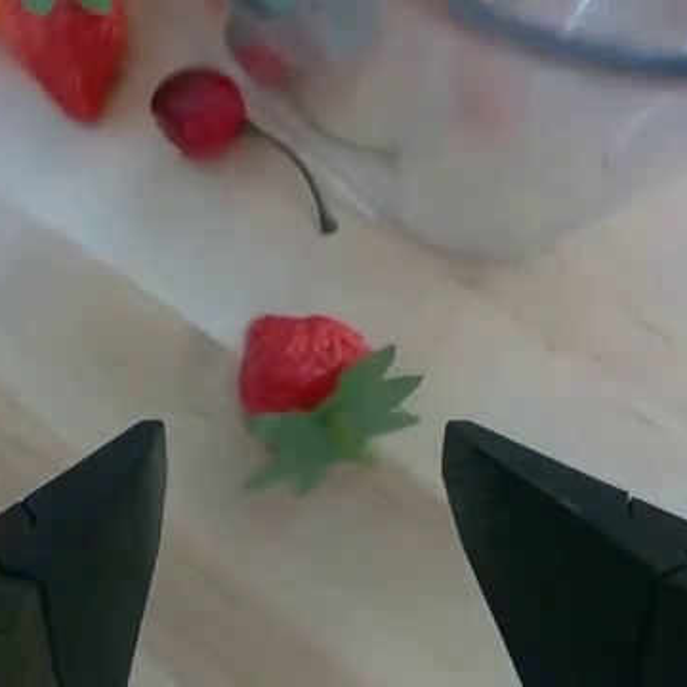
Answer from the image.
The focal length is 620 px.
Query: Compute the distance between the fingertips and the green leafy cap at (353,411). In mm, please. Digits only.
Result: 26
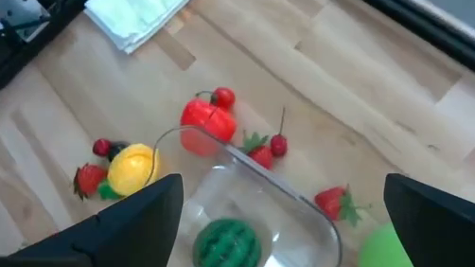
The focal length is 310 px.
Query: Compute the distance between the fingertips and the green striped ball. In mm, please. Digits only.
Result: 180
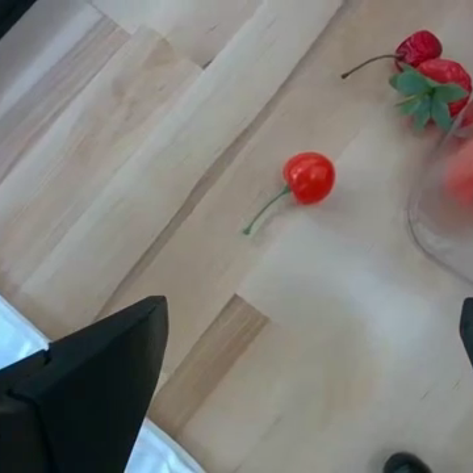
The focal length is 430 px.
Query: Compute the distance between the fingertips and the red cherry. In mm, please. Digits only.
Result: 111
